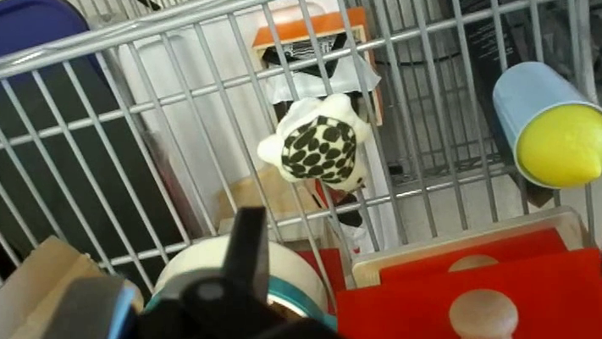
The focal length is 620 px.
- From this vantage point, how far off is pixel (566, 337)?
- about 0.222 m
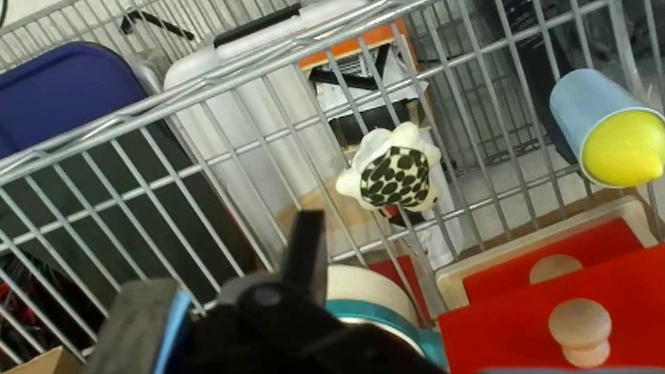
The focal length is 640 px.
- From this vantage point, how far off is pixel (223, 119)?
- about 0.826 m
